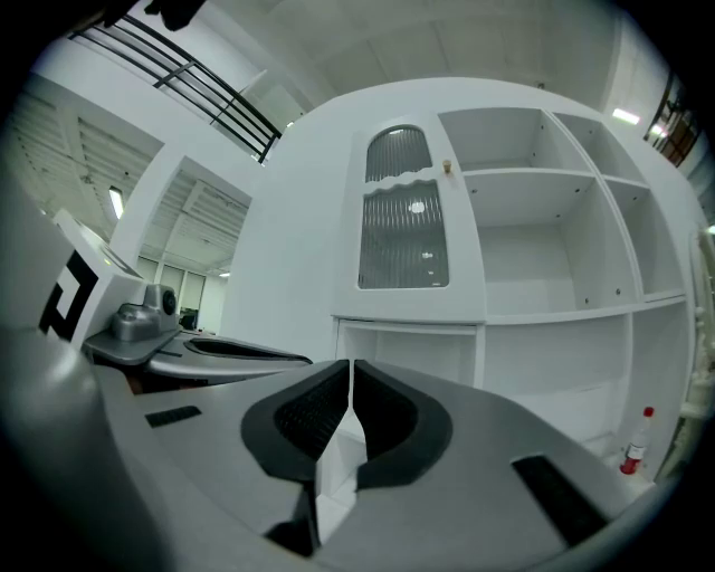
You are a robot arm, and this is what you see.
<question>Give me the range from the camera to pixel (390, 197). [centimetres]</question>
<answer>It's about 37.2 cm away.</answer>
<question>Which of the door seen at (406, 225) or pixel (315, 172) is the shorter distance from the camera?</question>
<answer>The door seen at (406, 225) is nearer the lens.</answer>
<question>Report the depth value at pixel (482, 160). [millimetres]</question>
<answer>Roughly 501 mm.</answer>
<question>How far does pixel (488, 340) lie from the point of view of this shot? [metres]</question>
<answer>0.405 m, roughly.</answer>
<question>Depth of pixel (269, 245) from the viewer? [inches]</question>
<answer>Approximately 39.6 in.</answer>
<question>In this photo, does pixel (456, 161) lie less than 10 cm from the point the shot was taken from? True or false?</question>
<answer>false</answer>
